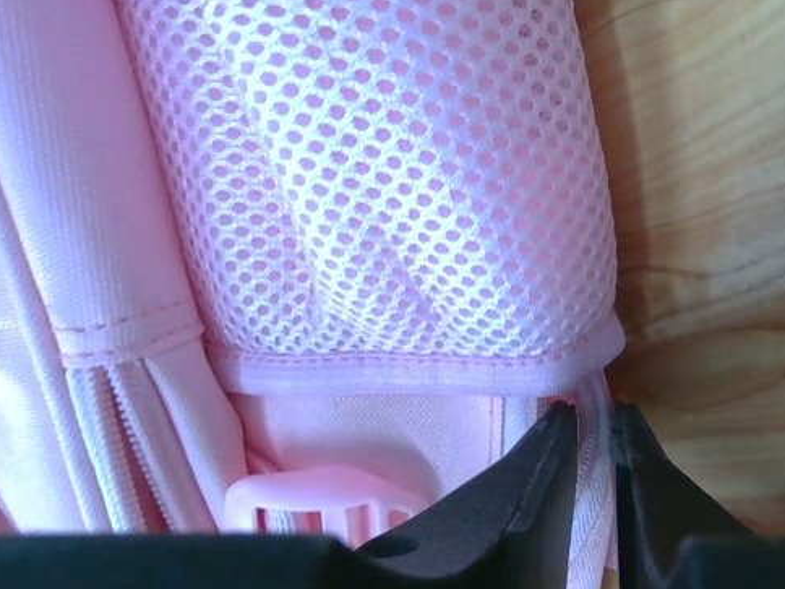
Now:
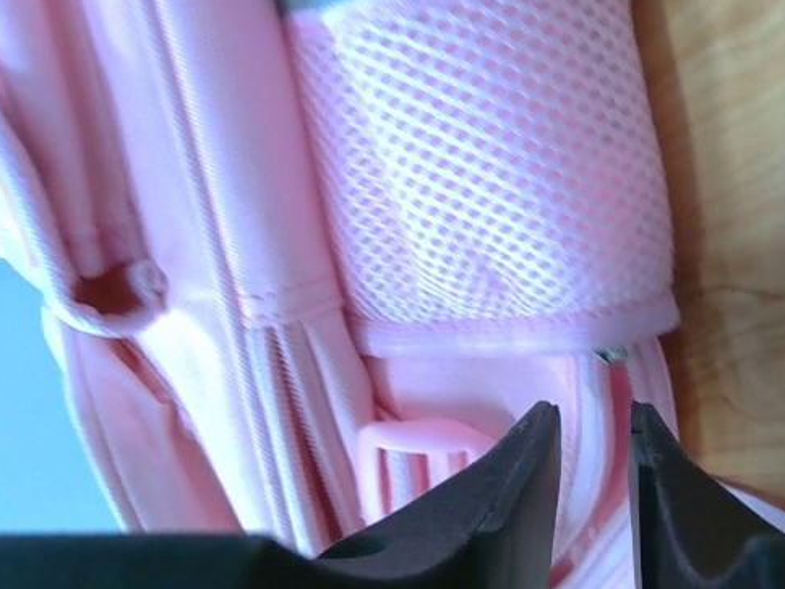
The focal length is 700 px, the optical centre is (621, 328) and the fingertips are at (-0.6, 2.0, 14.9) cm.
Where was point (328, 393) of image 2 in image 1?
[183, 444]
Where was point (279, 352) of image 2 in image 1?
[114, 398]
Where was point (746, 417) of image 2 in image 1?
[668, 407]
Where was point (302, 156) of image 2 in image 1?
[141, 144]
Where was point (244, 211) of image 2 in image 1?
[58, 221]
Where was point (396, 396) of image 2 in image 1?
[275, 440]
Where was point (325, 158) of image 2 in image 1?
[176, 149]
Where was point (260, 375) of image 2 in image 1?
[86, 426]
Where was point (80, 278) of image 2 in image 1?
out of view
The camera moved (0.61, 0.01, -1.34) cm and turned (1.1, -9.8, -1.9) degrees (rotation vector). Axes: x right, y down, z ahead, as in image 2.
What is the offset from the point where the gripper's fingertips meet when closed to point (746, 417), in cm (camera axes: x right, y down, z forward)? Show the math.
Same point in image 1: (668, 407)
Lens distortion: small
Without the rotation = (668, 407) rotated by (-1.1, 9.8, 1.9) degrees = (788, 427)
Parallax in x = 788 - 746 = 42 px
Pixels from centre = 788 - 621 = 167 px
Depth = (focal length * move right - pixels from centre * move ahead) / parallax = (700 * 0.61 - 167 * (-1.34)) / 42 = (427 - (-223.78)) / 42 = 650.78 / 42 = 15.5 cm
Right of the camera = (x - centre x) * depth / focal length = (746 - 621) * 15.5 / 700 = 2.8 cm
Down from the camera = (y - centre y) * depth / focal length = (417 - 328) * 15.5 / 700 = 2.0 cm
Offset = (right, down, depth) - fingertips = (2.8, 2.0, 15.5) - (-0.6, 2.0, 14.9) = (3.4, 0.0, 0.6) cm
Between the fingers? maybe
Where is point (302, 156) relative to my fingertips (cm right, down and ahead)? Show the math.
Same point in image 1: (141, 144)
Lens distortion: small
Without the rotation = (141, 144) rotated by (-1.1, 9.8, 1.9) degrees = (307, 162)
Parallax in y = 162 - 156 = 6 px, too small to triangulate
Estimated depth ~ 16.5 cm
Right of the camera = (x - centre x) * depth / focal length = (302 - 621) * 16.5 / 700 = -7.5 cm
Down from the camera = (y - centre y) * depth / focal length = (156 - 328) * 16.5 / 700 = -4.1 cm
Offset = (right, down, depth) - fingertips = (-7.5, -4.1, 16.5) - (-0.6, 2.0, 14.9) = (-6.9, -6.1, 1.6) cm
Between the fingers? no
